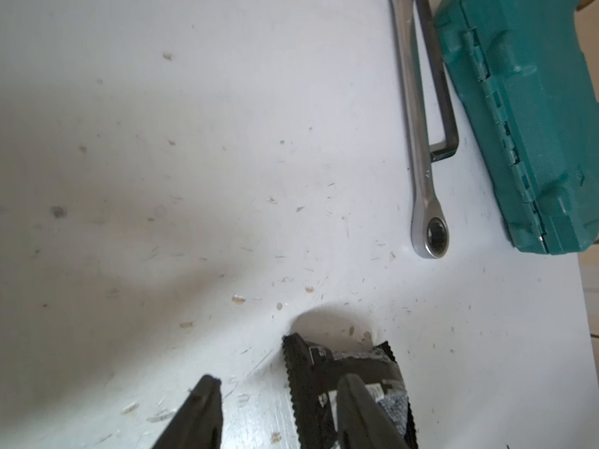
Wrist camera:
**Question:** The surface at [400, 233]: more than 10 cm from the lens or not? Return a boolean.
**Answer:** true

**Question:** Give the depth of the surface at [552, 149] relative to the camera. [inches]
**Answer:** 9.5 in

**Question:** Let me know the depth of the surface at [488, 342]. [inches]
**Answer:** 10.3 in

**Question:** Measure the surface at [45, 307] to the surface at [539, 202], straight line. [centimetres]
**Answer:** 34.3 cm

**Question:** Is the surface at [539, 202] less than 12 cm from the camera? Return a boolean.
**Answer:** false

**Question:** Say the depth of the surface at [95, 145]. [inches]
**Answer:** 4.2 in

